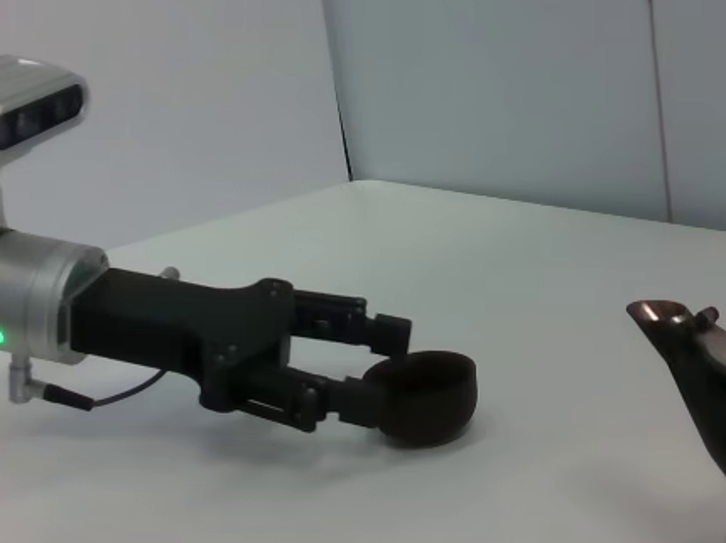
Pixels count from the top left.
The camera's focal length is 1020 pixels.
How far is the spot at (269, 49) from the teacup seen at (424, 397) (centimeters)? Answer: ~58.6 cm
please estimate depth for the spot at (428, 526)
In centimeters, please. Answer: ~38.8 cm
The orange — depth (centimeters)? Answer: not visible
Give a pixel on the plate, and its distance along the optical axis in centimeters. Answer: plate not found
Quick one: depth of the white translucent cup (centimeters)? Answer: not in view
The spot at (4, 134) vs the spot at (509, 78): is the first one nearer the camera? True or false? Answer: true
